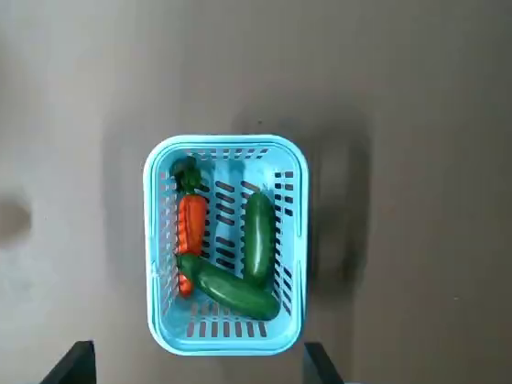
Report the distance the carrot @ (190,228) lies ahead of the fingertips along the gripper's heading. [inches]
The carrot @ (190,228): 15.5in.

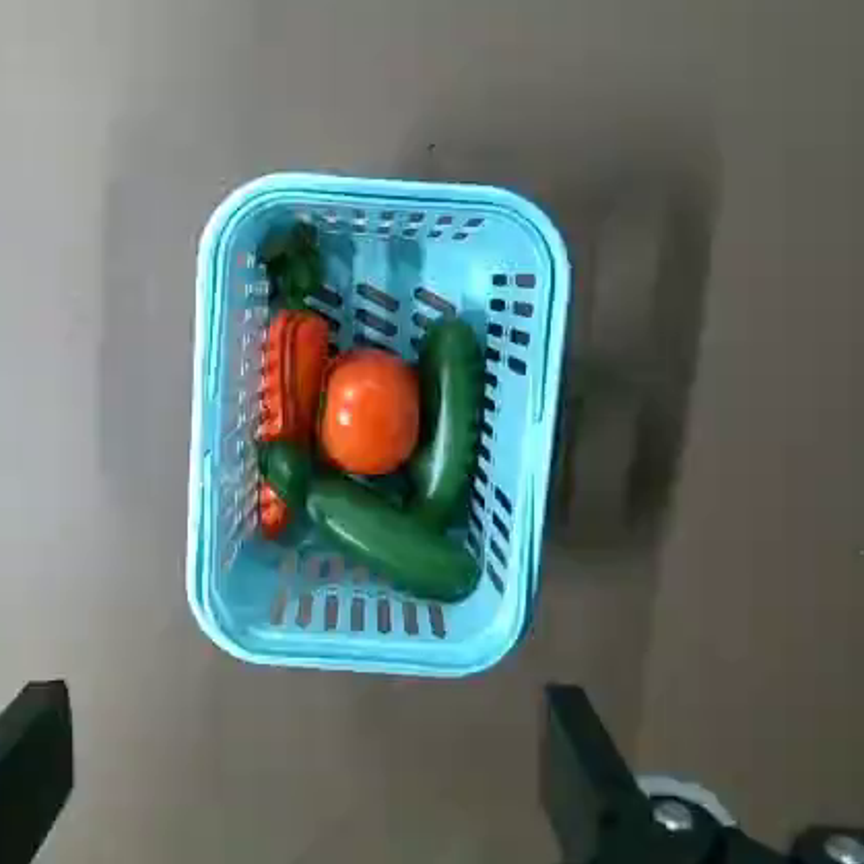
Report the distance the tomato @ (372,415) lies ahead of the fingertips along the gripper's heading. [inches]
The tomato @ (372,415): 14.2in.

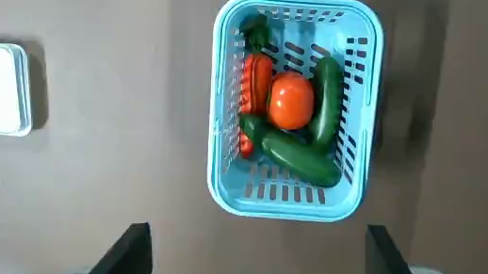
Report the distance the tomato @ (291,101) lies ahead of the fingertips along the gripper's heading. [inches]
The tomato @ (291,101): 14.2in.

